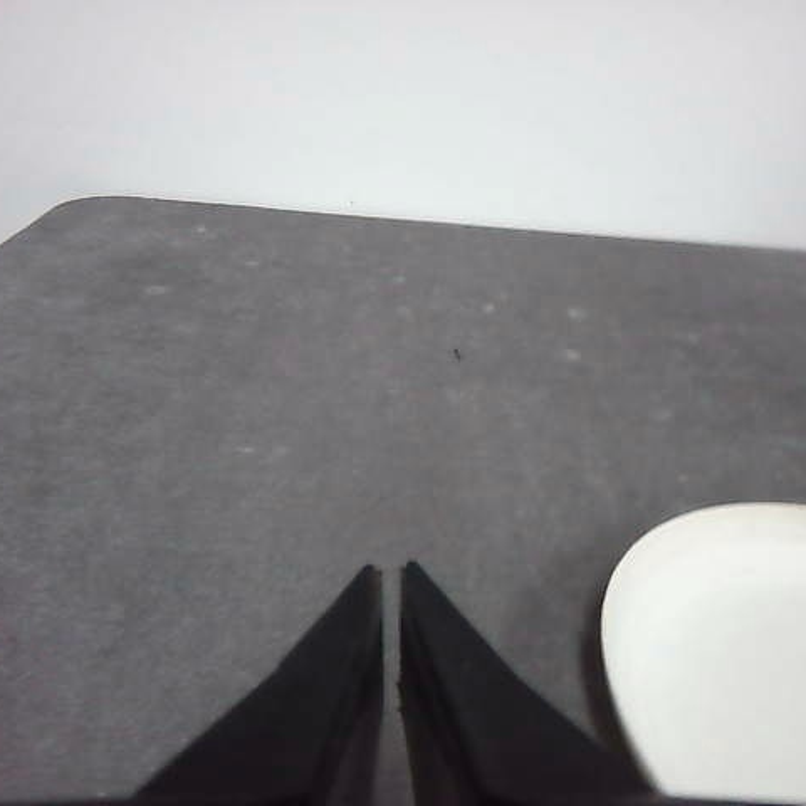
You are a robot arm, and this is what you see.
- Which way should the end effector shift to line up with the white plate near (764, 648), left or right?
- right
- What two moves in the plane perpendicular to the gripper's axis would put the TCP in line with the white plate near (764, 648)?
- 14.2 centimetres to the right and 12.1 centimetres down
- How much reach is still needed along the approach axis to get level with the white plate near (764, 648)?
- approx. 13.8 centimetres
